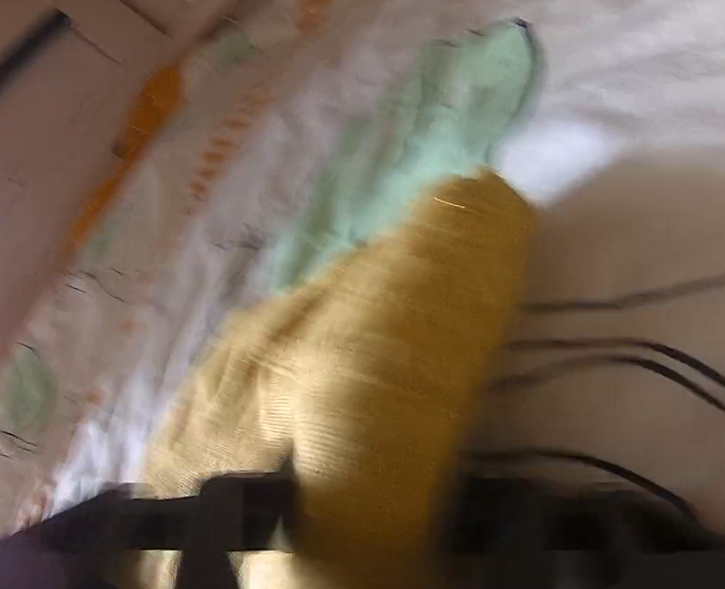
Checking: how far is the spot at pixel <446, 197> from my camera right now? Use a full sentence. From the viewpoint of this photo, the spot at pixel <446, 197> is 130 millimetres away.
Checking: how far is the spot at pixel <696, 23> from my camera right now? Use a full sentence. From the viewpoint of this photo, the spot at pixel <696, 23> is 154 millimetres away.
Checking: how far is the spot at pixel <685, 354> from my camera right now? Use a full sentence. From the viewpoint of this photo, the spot at pixel <685, 354> is 104 millimetres away.
